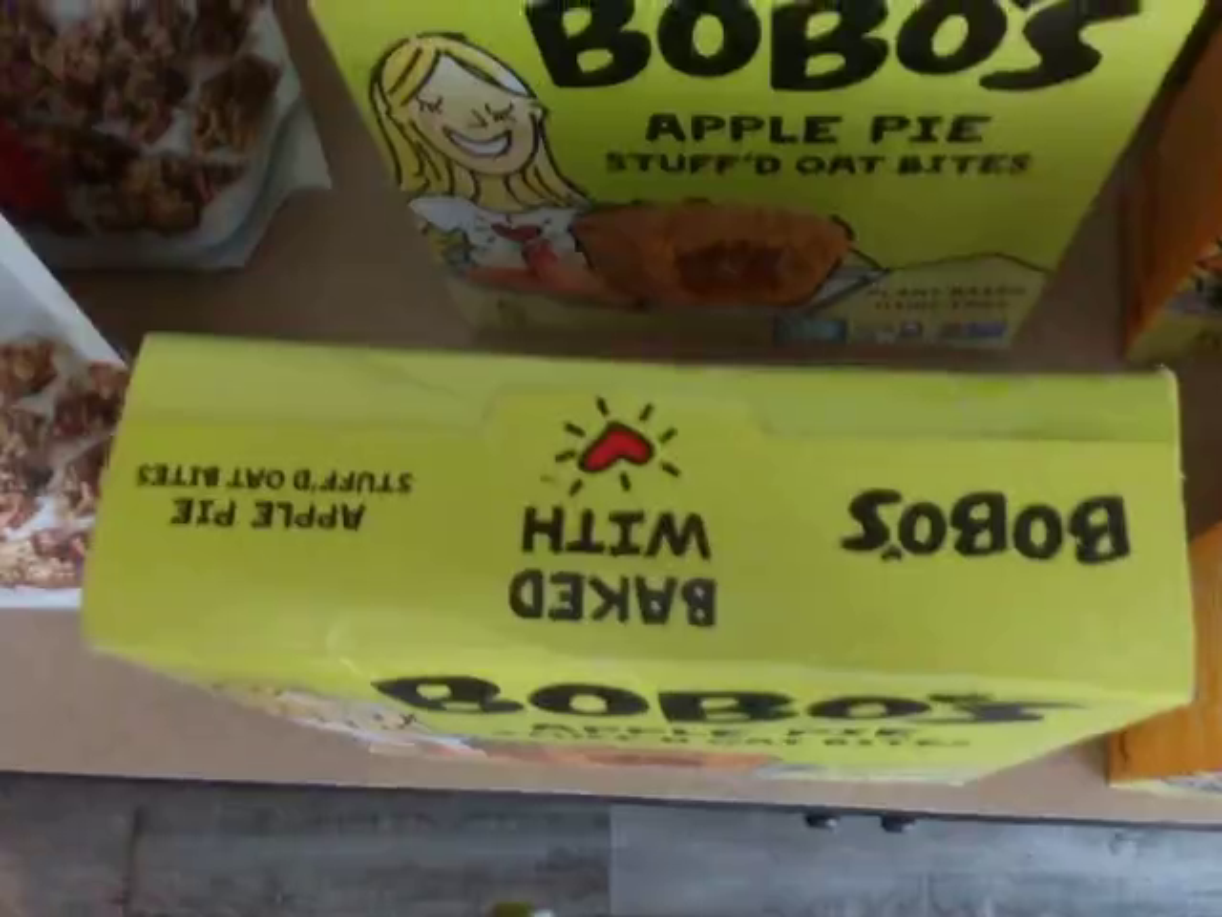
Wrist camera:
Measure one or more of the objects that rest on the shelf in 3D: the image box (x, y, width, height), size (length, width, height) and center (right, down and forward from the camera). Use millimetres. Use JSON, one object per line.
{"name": "yellow-green snack box", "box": [84, 336, 1109, 445], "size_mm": [151, 58, 153], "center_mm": [9, 32, 233]}

